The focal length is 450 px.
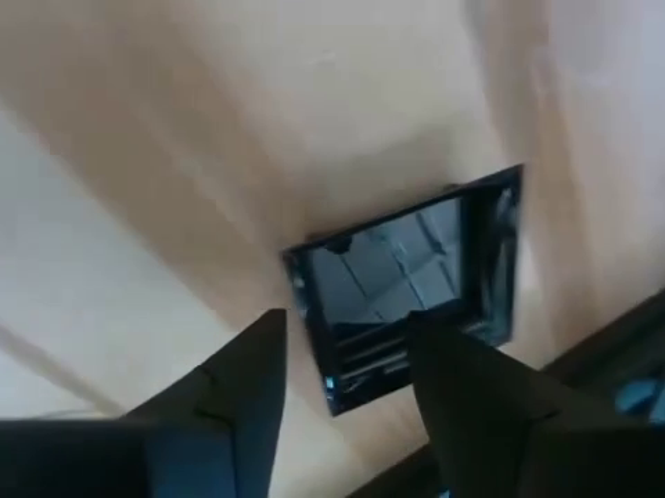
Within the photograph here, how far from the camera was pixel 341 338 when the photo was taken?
0.14 m

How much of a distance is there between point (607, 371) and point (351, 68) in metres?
0.15

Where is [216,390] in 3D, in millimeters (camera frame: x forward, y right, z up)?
(66, -17, -21)

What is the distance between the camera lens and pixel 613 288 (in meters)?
0.18

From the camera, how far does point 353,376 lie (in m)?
0.14

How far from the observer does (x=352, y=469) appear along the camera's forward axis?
18.3cm

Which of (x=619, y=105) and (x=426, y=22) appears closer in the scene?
(x=426, y=22)

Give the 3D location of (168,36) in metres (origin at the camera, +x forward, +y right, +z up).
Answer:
(0.085, -0.032, 0.041)

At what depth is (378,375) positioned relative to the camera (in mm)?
143

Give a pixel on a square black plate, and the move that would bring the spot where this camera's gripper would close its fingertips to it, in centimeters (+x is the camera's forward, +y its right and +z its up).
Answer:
(409,284), offset (2.7, 1.9, 0.9)

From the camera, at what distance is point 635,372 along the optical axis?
0.18 metres

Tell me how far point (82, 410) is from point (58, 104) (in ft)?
0.28

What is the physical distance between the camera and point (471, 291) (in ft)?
0.48

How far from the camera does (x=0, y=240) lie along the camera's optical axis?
0.306 feet

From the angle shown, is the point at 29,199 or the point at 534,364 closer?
the point at 29,199

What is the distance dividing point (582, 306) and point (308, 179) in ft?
0.41

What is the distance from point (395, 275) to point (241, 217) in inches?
1.94

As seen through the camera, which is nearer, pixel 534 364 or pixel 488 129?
pixel 488 129
